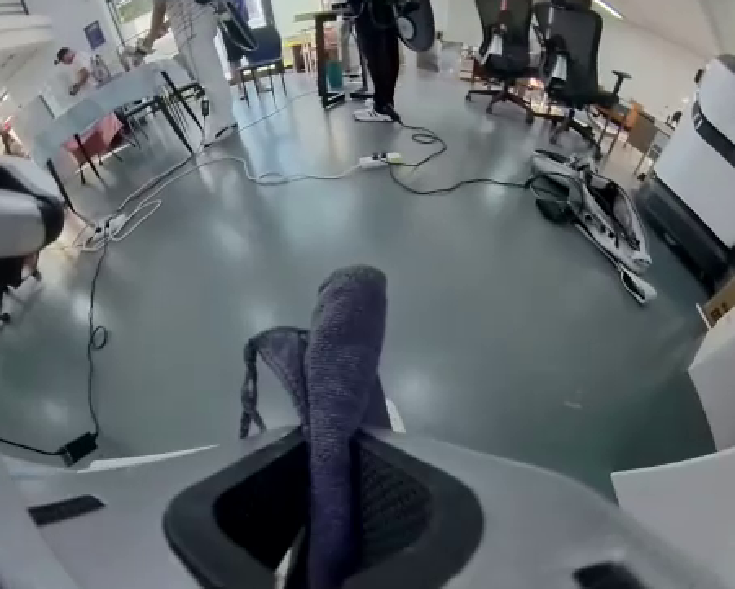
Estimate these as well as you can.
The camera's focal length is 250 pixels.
i need the depth for the spot at x=181, y=433
a. 735 mm
b. 1233 mm
c. 2069 mm
d. 438 mm
d
Find the distance between the spot at x=499, y=106 and the camera.
a. 1914 mm
b. 913 mm
c. 435 mm
d. 4015 mm
a
camera to the spot at x=457, y=426 distance pls
a. 247 mm
b. 488 mm
b
What distance separates the spot at x=445, y=141 from the spot at x=457, y=426?
a. 1448 mm
b. 5461 mm
c. 2812 mm
a
Length of the straight line joining the spot at x=499, y=106 and the spot at x=272, y=198?
a. 2376 mm
b. 9259 mm
c. 4690 mm
d. 1204 mm
a
Estimate, in the real 3D scene, the distance from the spot at x=181, y=433 to the spot at x=251, y=115.
a. 2467 mm
b. 3624 mm
a
For the spot at x=171, y=340 and the spot at x=251, y=115, whose distance to the camera is larger?
a. the spot at x=251, y=115
b. the spot at x=171, y=340
a
distance camera the spot at x=272, y=198
a. 520 mm
b. 960 mm
b
